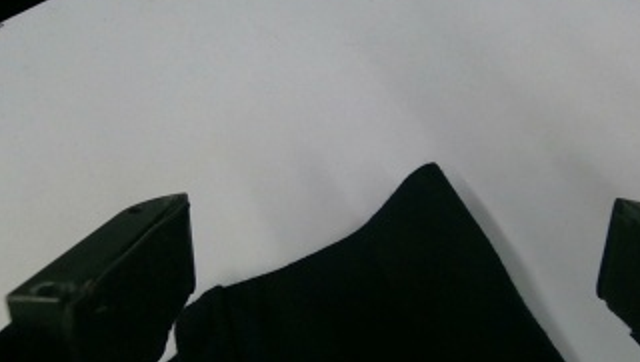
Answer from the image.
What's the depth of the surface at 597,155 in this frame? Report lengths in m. 0.146 m
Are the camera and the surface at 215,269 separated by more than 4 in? Yes
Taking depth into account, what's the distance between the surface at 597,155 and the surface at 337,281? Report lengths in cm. 10.1 cm
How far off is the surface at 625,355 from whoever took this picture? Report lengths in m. 0.120 m
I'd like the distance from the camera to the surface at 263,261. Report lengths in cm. 15.3 cm
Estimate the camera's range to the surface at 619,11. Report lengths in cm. 16.9 cm
